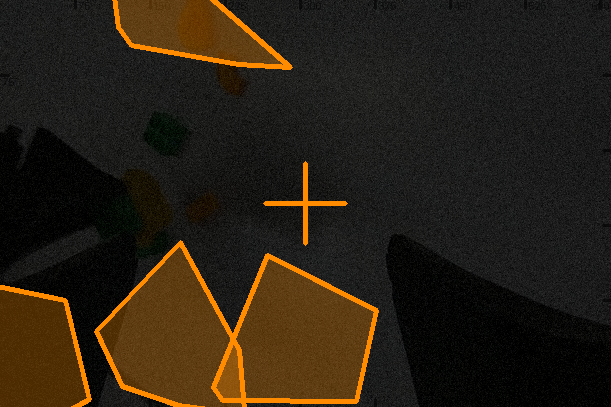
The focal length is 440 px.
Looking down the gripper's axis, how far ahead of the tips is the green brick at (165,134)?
around 0.221 metres
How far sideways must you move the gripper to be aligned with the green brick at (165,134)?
left: 0.101 metres
